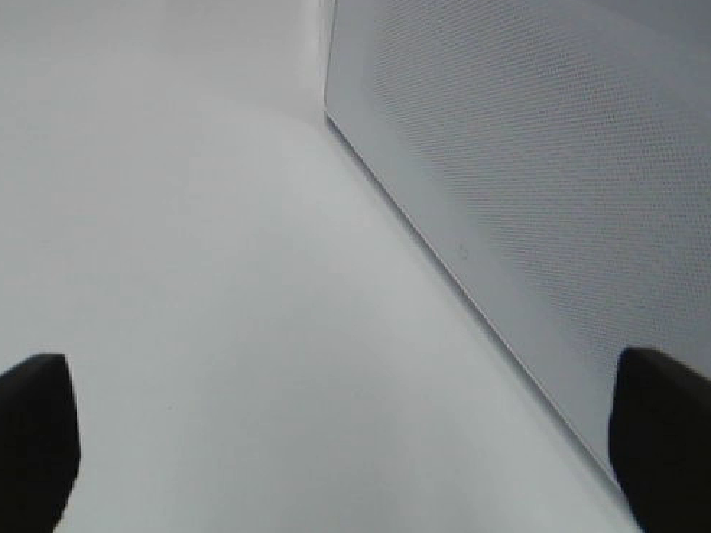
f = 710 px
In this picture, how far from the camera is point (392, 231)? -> 0.477 metres
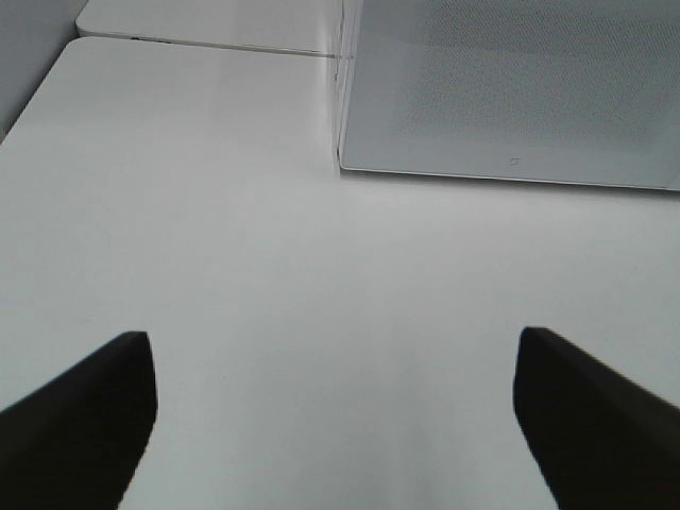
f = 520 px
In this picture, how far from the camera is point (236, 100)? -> 0.577 metres
